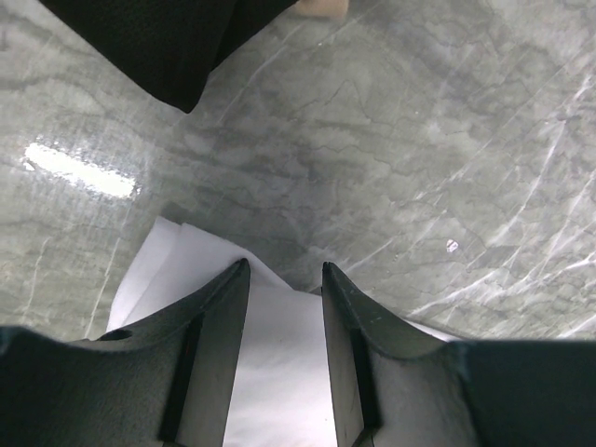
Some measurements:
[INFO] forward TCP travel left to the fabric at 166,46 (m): 0.012
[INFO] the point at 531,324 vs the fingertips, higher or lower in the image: lower
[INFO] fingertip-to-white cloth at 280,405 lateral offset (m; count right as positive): -0.002
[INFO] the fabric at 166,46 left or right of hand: left
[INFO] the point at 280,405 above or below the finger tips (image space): below
